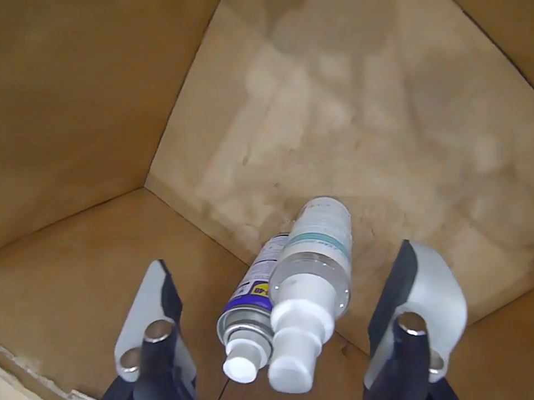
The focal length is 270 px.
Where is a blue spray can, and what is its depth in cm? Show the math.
Location: (251, 294)
Endpoints: (238, 382), (255, 259)
Apparent span = sqrt((255 - 238)**2 + (382 - 259)**2) = 124 px
True span ~ 7.8 cm
Distance = focal length * true span / apparent span = 270 * 7.8 / 124 = 17.0 cm
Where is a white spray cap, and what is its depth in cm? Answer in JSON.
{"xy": [304, 315], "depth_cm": 10.6}
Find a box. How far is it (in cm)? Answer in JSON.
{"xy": [83, 114], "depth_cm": 12.7}
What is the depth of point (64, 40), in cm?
9.5
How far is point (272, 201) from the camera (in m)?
0.215
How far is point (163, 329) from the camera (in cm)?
8.0
